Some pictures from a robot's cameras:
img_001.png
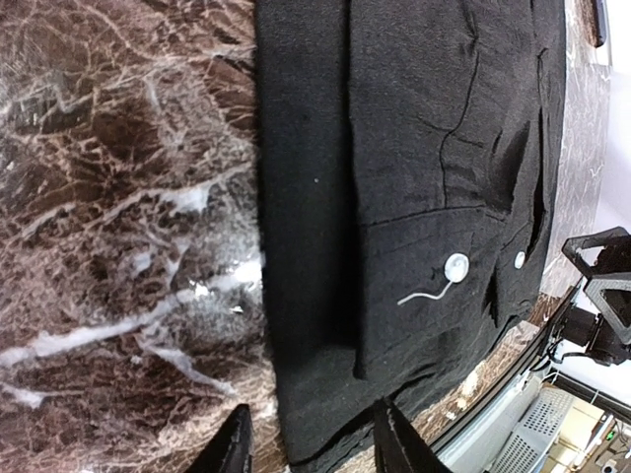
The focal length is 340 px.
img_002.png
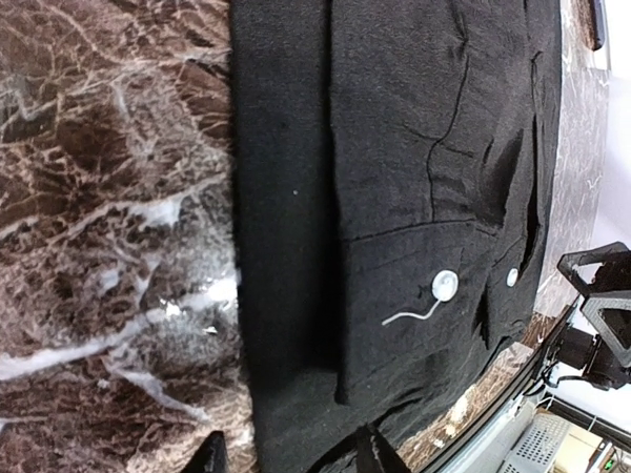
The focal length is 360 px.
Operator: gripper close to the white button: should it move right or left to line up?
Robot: right
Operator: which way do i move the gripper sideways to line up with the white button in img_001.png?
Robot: right
